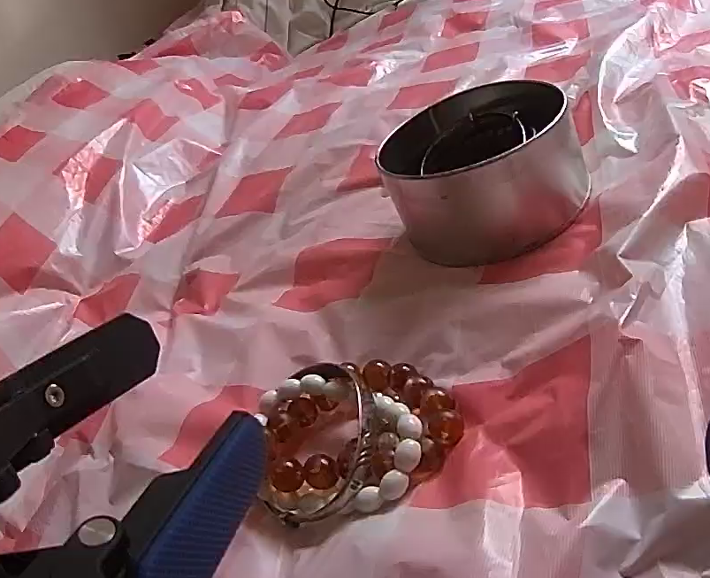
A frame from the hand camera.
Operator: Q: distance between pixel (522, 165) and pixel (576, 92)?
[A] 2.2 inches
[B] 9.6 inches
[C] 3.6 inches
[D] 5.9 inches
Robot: [D]
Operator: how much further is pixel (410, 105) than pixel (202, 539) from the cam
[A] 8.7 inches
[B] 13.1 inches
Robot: [B]
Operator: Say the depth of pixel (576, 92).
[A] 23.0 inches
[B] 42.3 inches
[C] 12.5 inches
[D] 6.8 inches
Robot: [C]
